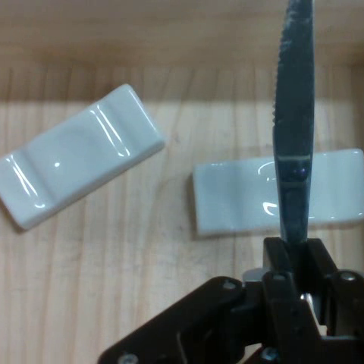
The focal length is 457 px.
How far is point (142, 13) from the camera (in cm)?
27.2
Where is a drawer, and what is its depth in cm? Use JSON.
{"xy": [88, 288], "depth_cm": 29.3}
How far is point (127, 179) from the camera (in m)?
0.310
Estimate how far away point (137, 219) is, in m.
0.304
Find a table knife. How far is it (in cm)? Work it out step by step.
Pixel: (293, 114)
Endpoints: (274, 121), (314, 123)
Size in the image = sqrt((314 - 274)^2 + (123 - 121)^2) = 40 px
True size: about 1.4 cm
Depth = focal length * true size / size in the image = 457 * 1.4 / 40 = 16.0 cm
